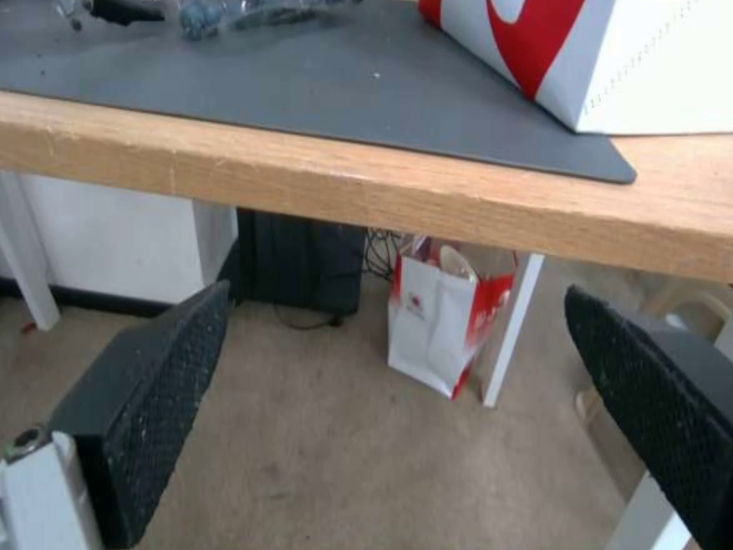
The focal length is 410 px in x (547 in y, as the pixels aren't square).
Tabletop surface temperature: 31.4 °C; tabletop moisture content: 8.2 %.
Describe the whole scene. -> Two dark, textured gripper fingers frame a view of a wooden table with a dark grey mat, a red-and-white item and some clear plastic on top. Below the tabletop are white legs, a beige floor, a dark boxy object with cables, and an open red-and-white bag with things inside.
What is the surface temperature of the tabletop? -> The tabletop's surface temperature is 31.4 °C.
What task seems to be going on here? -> Unclear; the open gripper is by a table edge
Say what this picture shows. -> An open gripper with dark textured fingers is in front of a wooden table edge, with a red-and-white bag on the floor beyond.
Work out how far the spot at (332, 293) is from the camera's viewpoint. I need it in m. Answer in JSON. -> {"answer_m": 1.274}
